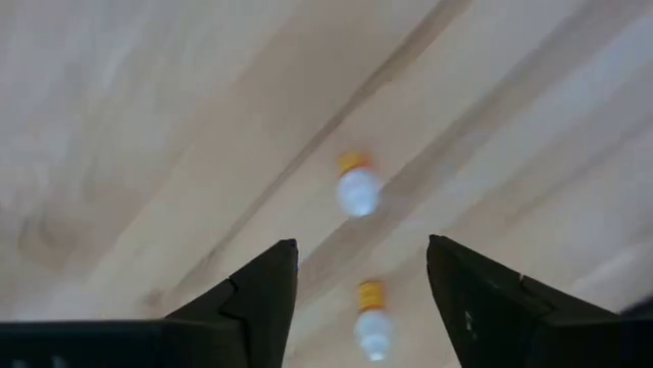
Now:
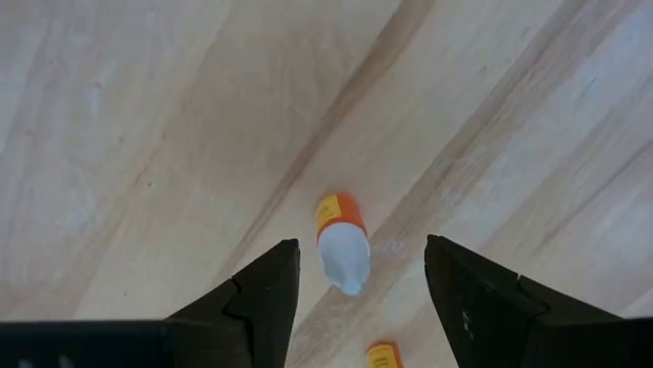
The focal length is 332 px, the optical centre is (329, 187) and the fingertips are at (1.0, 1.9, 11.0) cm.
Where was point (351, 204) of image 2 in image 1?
[369, 160]
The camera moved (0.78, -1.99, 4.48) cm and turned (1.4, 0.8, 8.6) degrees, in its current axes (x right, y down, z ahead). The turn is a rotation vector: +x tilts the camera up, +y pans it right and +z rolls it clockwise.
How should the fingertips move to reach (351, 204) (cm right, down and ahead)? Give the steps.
In image 1: (369, 160)
Lens distortion: small
Without the rotation = (369, 160) rotated by (-1.4, -0.8, -8.6) degrees = (360, 163)
Disparity in y = 163 - 204 = -41 px
Pixels from centre = 163 - 187 = -24 px
Depth = (focal length * move down - pixels from centre * move ahead) / disparity = (332 * (-1.99) - (-24) * 4.48) / (-41) = (-660.68 - (-107.52)) / (-41) = -553.16 / (-41) = 13.5 cm
Right of the camera = (x - centre x) * depth / focal length = (351 - 329) * 13.5 / 332 = 0.9 cm
Down from the camera = (y - centre y) * depth / focal length = (204 - 187) * 13.5 / 332 = 0.7 cm
Offset = (right, down, depth) - fingertips = (0.9, 0.7, 13.5) - (1.0, 1.9, 11.0) = (-0.1, -1.2, 2.5) cm
Is that point where the fingertips would close? no
